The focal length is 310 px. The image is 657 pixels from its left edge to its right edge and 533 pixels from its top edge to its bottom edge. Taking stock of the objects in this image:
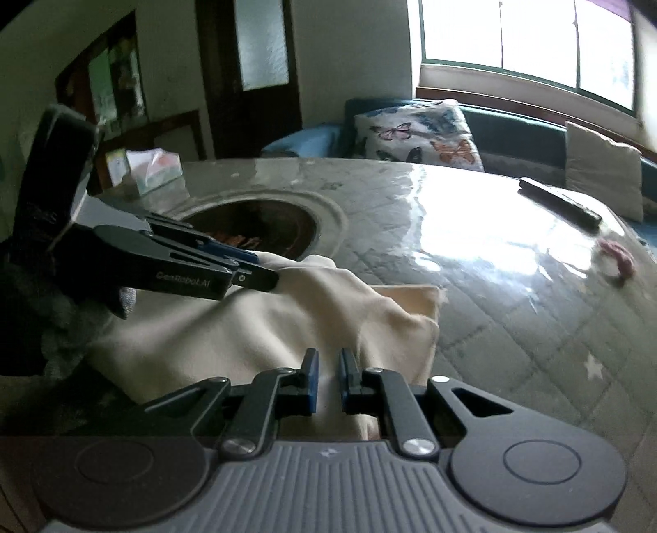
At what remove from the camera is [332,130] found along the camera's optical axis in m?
1.582

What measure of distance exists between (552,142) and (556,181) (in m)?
0.236

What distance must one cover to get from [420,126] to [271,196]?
1277 millimetres

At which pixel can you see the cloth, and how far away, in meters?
(267,328), 0.181 meters

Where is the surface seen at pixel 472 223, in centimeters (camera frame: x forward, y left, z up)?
(33.8, -17.5, 7.6)

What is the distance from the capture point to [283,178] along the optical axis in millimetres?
505

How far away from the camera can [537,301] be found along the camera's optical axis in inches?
8.76

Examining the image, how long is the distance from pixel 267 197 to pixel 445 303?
1.029ft

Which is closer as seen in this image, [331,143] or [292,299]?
[292,299]

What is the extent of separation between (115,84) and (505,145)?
3.698 metres

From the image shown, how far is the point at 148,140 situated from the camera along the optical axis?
7.257ft

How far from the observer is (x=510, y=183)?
46.2cm

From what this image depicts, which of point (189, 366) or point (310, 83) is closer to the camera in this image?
point (189, 366)

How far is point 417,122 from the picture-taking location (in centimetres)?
137.5

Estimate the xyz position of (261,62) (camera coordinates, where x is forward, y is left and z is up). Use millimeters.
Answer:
(2064, 584, 1919)

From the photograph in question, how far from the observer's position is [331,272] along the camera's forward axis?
21.8 centimetres

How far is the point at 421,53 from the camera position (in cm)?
187.0

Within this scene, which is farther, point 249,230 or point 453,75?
point 453,75

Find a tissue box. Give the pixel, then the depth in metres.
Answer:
(153, 170), 0.538 metres
